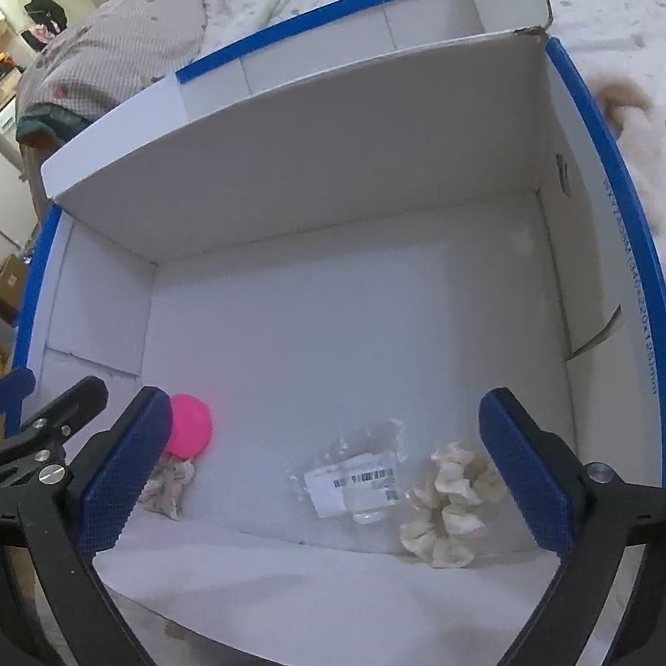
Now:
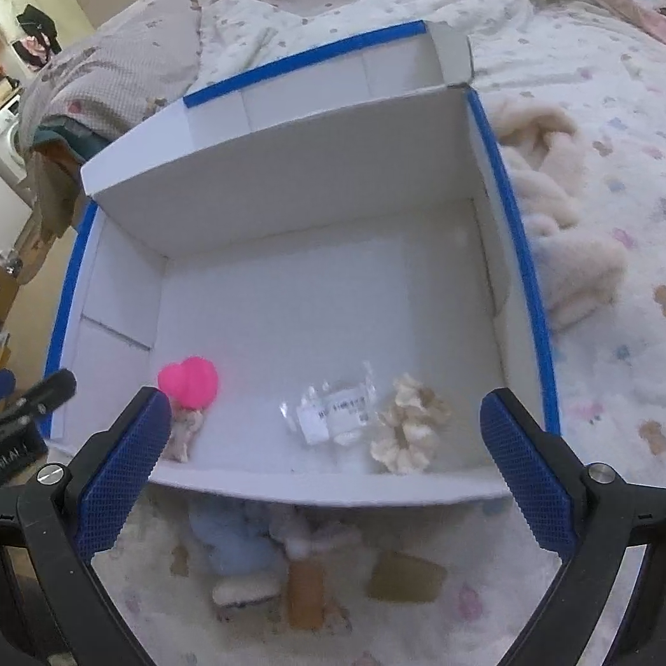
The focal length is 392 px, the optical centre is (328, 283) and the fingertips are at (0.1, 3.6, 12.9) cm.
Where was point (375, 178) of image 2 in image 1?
[411, 160]
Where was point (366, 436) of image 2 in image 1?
[394, 517]
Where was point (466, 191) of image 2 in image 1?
[533, 176]
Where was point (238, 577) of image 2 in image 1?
out of view
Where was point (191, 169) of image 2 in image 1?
[179, 148]
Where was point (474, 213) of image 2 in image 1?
[541, 209]
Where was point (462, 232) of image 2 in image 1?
[525, 235]
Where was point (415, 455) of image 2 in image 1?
[456, 549]
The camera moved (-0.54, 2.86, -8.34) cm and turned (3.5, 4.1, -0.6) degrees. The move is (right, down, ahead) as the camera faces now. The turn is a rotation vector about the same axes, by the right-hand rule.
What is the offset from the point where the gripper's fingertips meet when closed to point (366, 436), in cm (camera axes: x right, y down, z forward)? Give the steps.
In image 1: (394, 517)
Lens distortion: too large to triangulate
Estimated depth: about 25.8 cm
Right of the camera: about 2.7 cm
Down from the camera: about 10.7 cm
From the fingertips = (right, down, depth) - fingertips = (2.7, 10.7, 25.8) - (0.1, 3.6, 12.9) = (2.6, 7.1, 12.9) cm
If I closed now, would that point be between the fingertips? no
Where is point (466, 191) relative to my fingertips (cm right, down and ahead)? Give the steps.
In image 1: (533, 176)
Lens distortion: too large to triangulate
Estimated depth: about 31.1 cm
Right of the camera: about 11.7 cm
Down from the camera: about -7.9 cm
From the fingertips = (right, down, depth) - fingertips = (11.7, -7.9, 31.1) - (0.1, 3.6, 12.9) = (11.6, -11.5, 18.2) cm
If I closed now, would that point be between the fingertips? no
